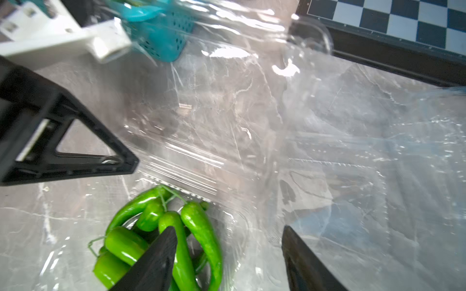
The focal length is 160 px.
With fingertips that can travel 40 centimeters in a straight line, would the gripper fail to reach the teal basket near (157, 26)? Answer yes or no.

No.

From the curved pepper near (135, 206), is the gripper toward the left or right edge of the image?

right

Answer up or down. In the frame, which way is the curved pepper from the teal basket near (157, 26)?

down

